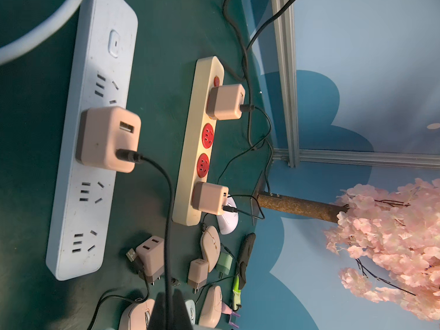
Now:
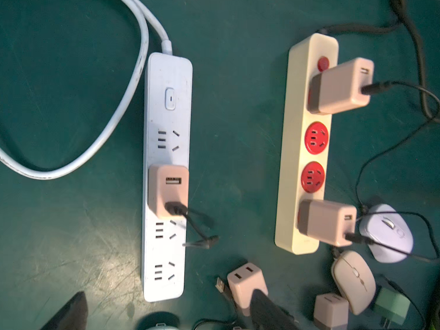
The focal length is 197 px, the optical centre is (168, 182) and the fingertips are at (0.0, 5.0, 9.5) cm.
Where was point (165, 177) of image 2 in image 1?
[119, 120]
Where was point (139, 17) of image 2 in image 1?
out of view
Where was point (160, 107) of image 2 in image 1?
[102, 47]
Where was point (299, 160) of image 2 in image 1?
[197, 150]
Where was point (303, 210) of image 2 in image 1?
[197, 190]
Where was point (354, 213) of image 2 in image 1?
[227, 192]
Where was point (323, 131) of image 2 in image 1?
[211, 132]
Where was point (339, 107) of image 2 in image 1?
[226, 115]
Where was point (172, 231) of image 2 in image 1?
[99, 195]
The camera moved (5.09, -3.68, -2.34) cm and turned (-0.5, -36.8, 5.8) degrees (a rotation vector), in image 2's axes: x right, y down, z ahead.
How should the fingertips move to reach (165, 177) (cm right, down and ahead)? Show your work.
Same point in image 1: (119, 120)
Lens distortion: small
With the camera's turn undone = (119, 120) rotated by (0.5, 36.8, -5.8) degrees = (244, 114)
Shift in x = 244 - 165 = 79 px
Pixels from centre = 244 - 168 = 76 px
Depth = (focal length * move right - pixels from centre * move ahead) / shift = (197 * 5.09 - 76 * (-2.34)) / 79 = (1002.73 - (-177.84)) / 79 = 1180.57 / 79 = 14.9 cm
Right of the camera = (x - centre x) * depth / focal length = (165 - 168) * 14.9 / 197 = -0.2 cm
Down from the camera = (y - centre y) * depth / focal length = (177 - 182) * 14.9 / 197 = -0.4 cm
From the fingertips = (right, down, depth) - fingertips = (-0.2, -0.4, 14.9) - (0.0, 5.0, 9.5) = (-0.2, -5.4, 5.4) cm
If I closed now, would that point be between the fingertips? no
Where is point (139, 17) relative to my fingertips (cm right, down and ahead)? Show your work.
Same point in image 1: out of view, so can't triangulate
Estimated depth ≈ 18.4 cm
Right of the camera ≈ -2.6 cm
Down from the camera ≈ -14.4 cm
From the fingertips = (right, down, depth) - fingertips = (-2.6, -14.4, 18.4) - (0.0, 5.0, 9.5) = (-2.6, -19.4, 8.9) cm
If I closed now, would that point be between the fingertips? no
